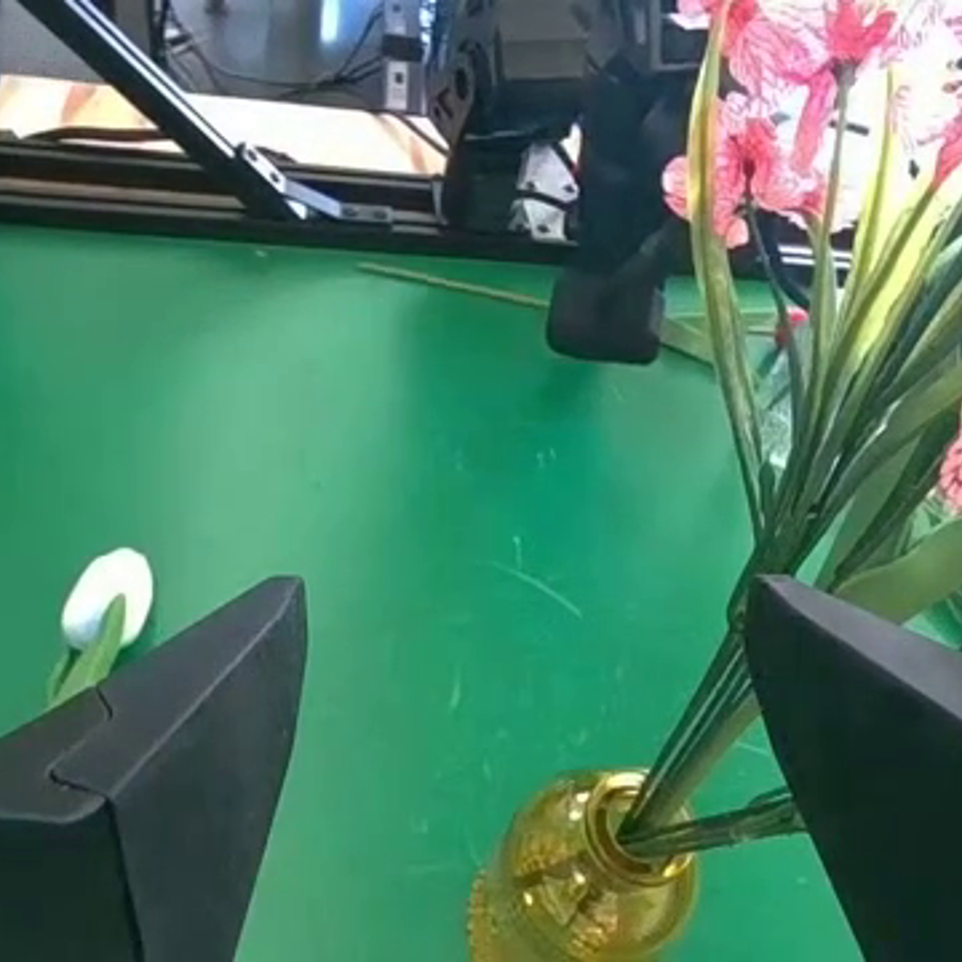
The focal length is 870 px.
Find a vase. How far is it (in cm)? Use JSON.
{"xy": [573, 904], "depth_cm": 26.3}
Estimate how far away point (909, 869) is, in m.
0.078
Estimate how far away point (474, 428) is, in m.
0.508
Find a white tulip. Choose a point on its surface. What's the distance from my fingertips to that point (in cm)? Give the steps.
Where the fingertips would meet: pixel (551, 619), depth ≈ 10.9 cm
White tulip: pixel (116, 575), depth ≈ 37.1 cm
Ahead = object depth − fingertip depth = 37.1 − 10.9 = 26.2 cm
Right of the fingertips ≈ -16.1 cm
Down from the fingertips ≈ 2.6 cm
Distance = √(ahead² + right² + down²) = √(26.2² + (-16.1)² + 2.6²) = 30.9 cm
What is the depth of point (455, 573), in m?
0.441
